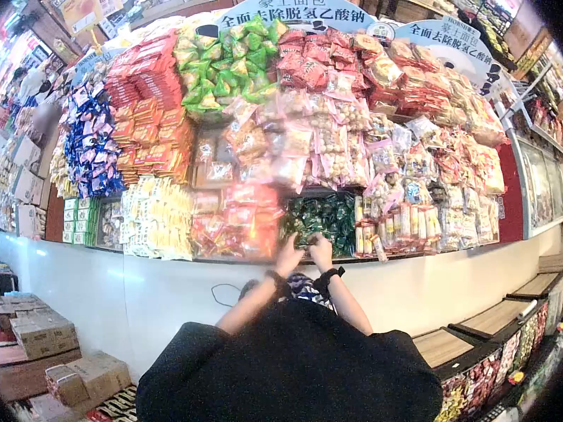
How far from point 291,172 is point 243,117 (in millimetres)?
225

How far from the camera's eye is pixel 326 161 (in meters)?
0.627

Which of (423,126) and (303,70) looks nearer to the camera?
(303,70)

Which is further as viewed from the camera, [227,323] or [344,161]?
[344,161]

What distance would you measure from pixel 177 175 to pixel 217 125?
0.238 meters

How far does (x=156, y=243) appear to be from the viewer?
1.938 ft

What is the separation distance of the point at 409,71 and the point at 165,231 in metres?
0.979

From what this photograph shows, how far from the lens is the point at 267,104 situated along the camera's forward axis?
2.024 feet

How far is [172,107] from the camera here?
0.610 metres

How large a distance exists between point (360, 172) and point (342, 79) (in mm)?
295

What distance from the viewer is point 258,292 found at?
1.633ft

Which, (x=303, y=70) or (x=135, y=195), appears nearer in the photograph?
(x=303, y=70)

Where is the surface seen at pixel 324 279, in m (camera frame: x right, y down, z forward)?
(0.126, 0.195, 0.589)

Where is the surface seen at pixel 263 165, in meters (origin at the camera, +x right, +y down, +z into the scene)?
(-0.055, -0.142, 0.664)

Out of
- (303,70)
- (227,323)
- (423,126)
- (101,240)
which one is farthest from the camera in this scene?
(101,240)

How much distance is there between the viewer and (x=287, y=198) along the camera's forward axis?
2.500ft

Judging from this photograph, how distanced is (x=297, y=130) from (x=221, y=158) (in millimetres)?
316

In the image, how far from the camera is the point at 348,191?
0.739 meters

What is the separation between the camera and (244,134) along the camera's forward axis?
0.627 metres

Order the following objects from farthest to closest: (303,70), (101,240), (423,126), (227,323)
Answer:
(101,240) > (423,126) > (303,70) > (227,323)

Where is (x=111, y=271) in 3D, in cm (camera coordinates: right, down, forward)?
(-162.3, 59.7, 154.5)

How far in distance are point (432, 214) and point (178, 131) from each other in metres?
0.926

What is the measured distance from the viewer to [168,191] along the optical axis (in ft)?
2.180
